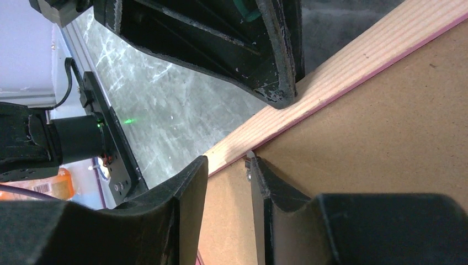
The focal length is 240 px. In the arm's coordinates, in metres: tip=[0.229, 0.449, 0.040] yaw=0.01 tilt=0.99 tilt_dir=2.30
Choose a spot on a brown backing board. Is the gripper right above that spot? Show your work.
Brown backing board: at (382, 142)
Where the gripper would land: (236, 159)
Offset right in the picture ≈ 0.079 m
Offset up in the picture ≈ 0.023 m
Picture right, in the arm's axes = (cos(yaw), sin(yaw)) = (cos(0.01), sin(0.01)) = (1.000, 0.010)
Picture up, in the arm's axes = (-sin(yaw), cos(yaw)) = (-0.010, 1.000)
Move = offset right × picture right + offset up × picture up = 0.079 × (1.000, 0.010) + 0.023 × (-0.010, 1.000) = (0.079, 0.024) m
Goal = tip + move = (0.229, 0.449) + (0.079, 0.024) = (0.308, 0.473) m
Length of the move = √(0.079² + 0.024²) = 0.083 m
Lined up (within 0.02 m)? 0.083 ≥ 0.02, so no
